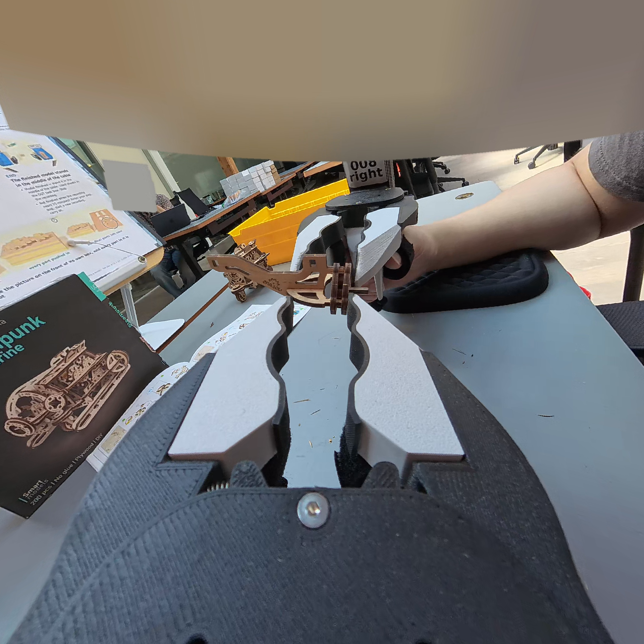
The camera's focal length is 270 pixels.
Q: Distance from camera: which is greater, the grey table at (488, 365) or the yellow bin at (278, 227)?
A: The yellow bin.
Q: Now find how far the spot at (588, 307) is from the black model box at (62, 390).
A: 52.9 cm.
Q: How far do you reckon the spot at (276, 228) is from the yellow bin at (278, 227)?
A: 0.5 cm.
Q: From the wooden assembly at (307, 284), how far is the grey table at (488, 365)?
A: 17.8 cm.
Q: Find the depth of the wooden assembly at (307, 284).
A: 15.1 cm.
